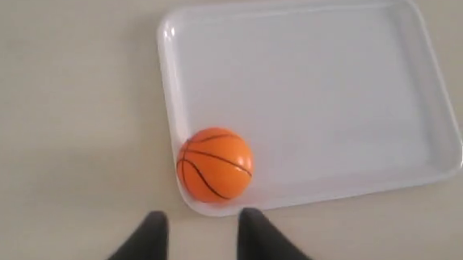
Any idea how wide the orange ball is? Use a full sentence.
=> The estimated width of the orange ball is 0.056 m.
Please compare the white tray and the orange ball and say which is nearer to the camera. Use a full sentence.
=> From the camera's viewpoint, the closer of the white tray and the orange ball is the orange ball.
